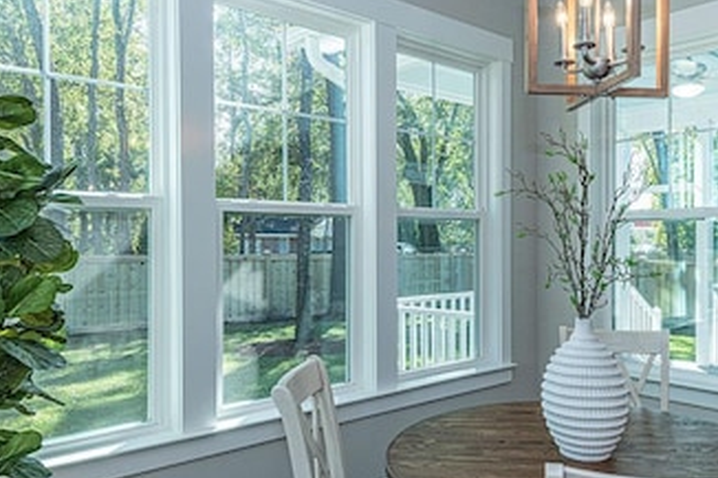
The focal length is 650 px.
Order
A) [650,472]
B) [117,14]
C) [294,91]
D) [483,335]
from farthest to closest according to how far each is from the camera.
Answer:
[483,335] → [294,91] → [117,14] → [650,472]

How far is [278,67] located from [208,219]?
788 millimetres

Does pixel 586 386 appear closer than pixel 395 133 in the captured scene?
Yes

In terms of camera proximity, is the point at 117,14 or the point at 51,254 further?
the point at 117,14

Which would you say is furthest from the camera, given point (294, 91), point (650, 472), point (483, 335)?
point (483, 335)

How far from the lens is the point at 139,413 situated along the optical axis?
2580 millimetres

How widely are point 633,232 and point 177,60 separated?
2489 mm

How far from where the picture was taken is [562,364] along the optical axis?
1688 millimetres

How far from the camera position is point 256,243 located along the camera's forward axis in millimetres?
2890

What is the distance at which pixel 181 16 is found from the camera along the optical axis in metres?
2.59

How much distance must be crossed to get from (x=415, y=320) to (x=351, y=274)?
51 cm

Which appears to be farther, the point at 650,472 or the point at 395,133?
the point at 395,133

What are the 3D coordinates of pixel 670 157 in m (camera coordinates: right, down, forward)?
(1.69, -0.44, 3.34)

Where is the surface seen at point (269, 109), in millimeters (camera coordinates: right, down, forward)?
(-371, -566, 2930)

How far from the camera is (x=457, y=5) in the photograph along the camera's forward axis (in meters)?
3.51

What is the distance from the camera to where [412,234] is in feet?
11.3

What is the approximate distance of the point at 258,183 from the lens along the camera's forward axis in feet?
9.49

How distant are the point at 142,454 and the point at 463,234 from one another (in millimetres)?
2014

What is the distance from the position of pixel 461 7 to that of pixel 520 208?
3.90 feet

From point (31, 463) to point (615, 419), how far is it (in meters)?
1.49

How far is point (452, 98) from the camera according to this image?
12.0 feet

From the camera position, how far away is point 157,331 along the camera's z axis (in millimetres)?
2605

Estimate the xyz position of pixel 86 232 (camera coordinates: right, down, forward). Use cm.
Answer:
(-95, -2, 246)
